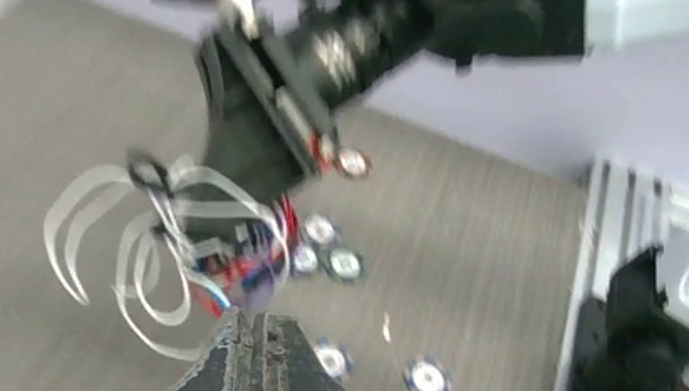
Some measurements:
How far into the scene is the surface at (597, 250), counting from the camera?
771mm
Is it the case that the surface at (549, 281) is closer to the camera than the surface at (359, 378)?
no
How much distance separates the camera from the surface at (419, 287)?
689mm
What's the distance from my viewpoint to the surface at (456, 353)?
646mm
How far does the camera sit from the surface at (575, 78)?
818mm
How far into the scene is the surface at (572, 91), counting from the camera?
828mm
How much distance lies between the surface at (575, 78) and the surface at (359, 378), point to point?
422mm
